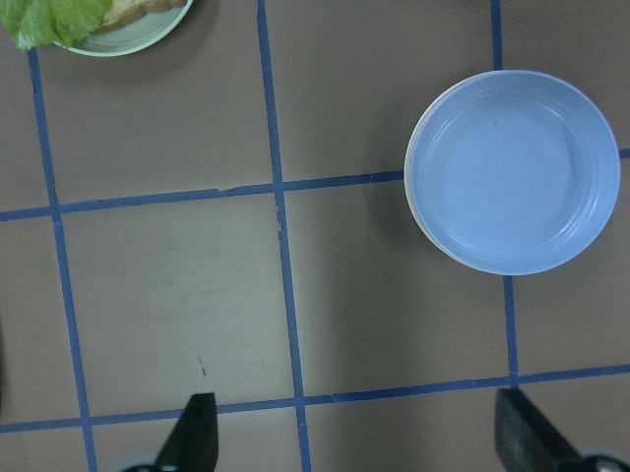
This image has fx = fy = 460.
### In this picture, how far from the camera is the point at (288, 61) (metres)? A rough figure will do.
0.48

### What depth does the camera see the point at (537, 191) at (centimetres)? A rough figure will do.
49

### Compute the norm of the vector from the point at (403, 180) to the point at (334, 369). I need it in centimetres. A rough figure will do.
22

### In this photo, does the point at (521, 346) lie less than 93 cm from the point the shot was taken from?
Yes

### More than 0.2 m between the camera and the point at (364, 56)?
Yes

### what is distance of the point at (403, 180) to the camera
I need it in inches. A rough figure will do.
19

